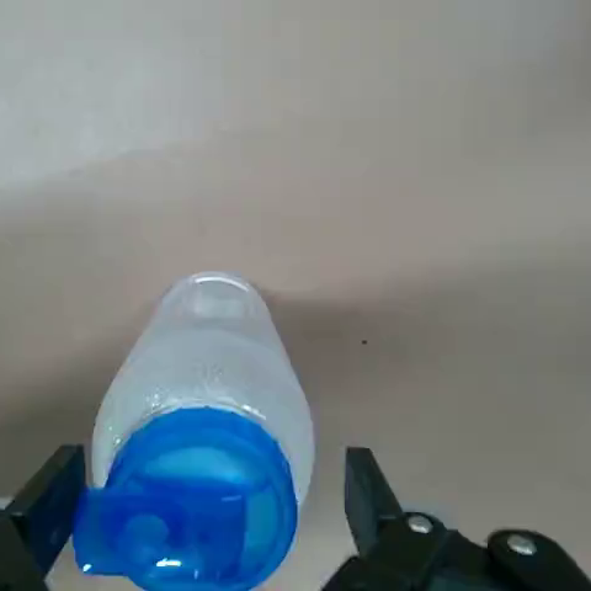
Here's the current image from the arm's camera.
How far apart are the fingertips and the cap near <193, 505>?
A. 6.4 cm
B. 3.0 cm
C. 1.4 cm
B
